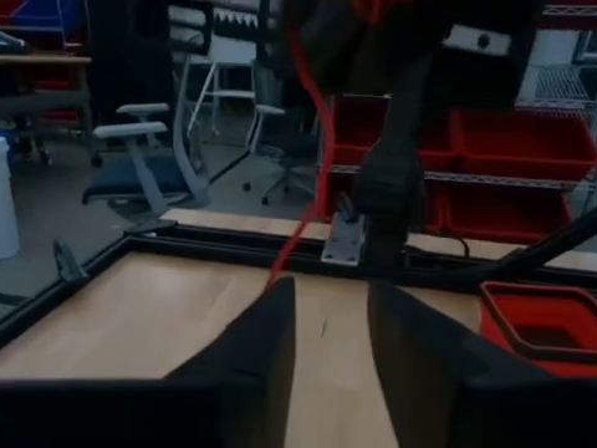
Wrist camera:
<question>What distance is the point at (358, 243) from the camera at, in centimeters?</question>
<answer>57.6 cm</answer>
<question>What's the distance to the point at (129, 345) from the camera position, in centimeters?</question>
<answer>39.9 cm</answer>
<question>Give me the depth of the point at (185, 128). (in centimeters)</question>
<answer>169.4 cm</answer>
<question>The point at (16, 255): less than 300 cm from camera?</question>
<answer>Yes</answer>
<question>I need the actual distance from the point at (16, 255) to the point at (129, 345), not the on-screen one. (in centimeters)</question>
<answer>221.7 cm</answer>
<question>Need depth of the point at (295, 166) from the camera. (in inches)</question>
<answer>121.9 in</answer>
